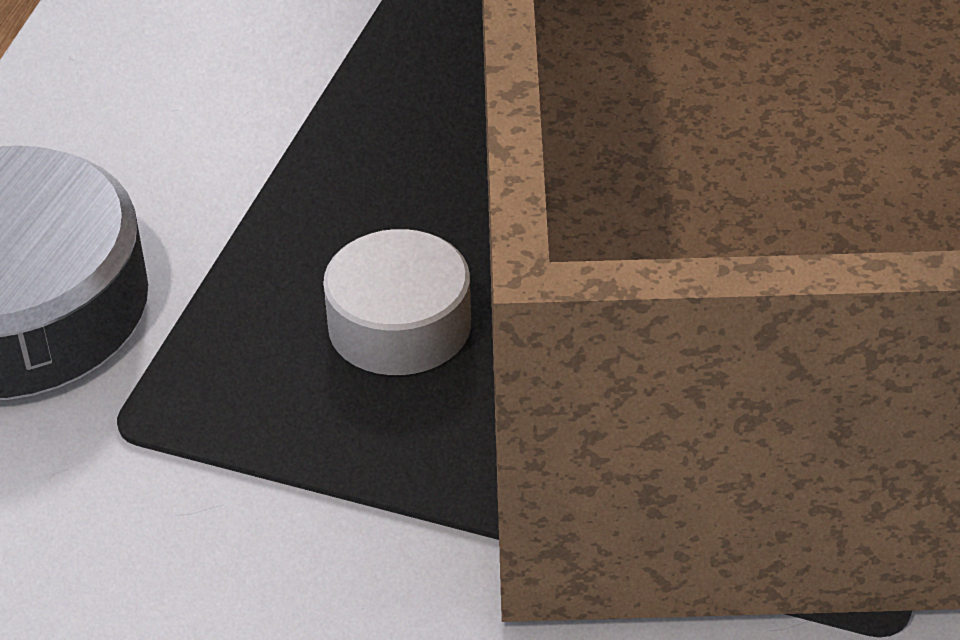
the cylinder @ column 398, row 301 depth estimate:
628 millimeters
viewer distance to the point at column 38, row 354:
621 millimeters
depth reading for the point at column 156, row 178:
707 millimeters
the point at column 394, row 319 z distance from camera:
623 millimeters
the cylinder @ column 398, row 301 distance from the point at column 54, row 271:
102 millimeters
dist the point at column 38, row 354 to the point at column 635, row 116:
220 millimeters
